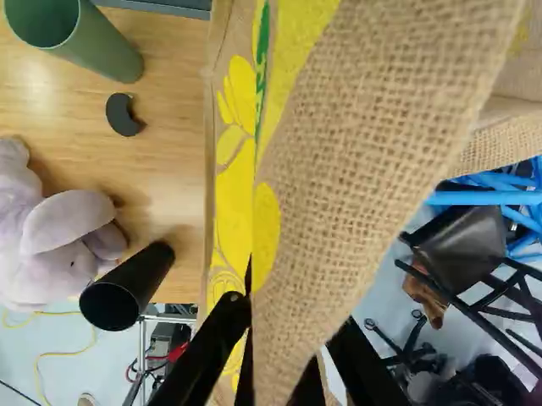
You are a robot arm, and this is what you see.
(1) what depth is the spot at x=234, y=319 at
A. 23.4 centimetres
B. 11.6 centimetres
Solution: B
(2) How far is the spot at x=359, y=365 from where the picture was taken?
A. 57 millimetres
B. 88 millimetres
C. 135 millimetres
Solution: B
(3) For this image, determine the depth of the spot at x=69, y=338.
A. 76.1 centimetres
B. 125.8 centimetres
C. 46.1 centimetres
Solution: B
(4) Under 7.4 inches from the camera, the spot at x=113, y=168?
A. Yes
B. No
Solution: B
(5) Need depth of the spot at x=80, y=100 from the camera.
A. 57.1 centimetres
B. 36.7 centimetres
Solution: B
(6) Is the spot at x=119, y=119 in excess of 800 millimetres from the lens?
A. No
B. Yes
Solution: A
